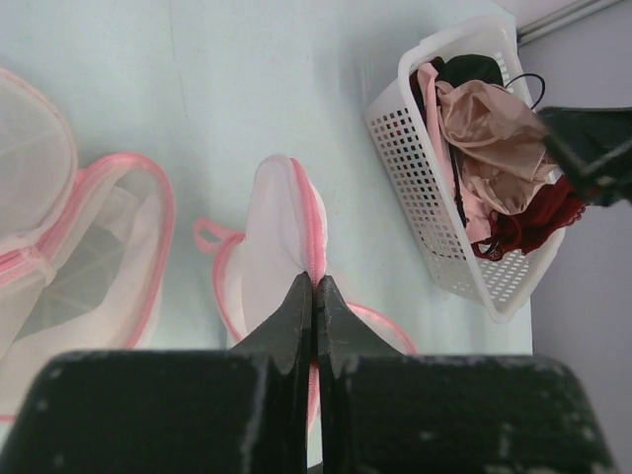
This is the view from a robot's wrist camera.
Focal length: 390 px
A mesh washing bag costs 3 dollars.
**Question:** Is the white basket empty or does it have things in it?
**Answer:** The white basket has several pieces of fabric in it.

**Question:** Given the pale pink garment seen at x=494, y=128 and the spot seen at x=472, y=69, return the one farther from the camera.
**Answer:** Looks like the spot seen at x=472, y=69.

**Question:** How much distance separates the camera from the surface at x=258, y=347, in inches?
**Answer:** I'd say 3.2 inches.

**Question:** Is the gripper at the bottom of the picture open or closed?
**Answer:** Closed

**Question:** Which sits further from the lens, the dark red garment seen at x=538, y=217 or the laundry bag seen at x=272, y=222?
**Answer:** Looks like the dark red garment.

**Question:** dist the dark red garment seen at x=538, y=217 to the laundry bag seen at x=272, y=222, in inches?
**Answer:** Close to 16.8 inches.

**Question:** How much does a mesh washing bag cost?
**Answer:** 3 dollars

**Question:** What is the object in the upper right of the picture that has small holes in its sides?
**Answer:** A white plastic basket

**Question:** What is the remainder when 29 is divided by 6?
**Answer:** The remainder is 5.

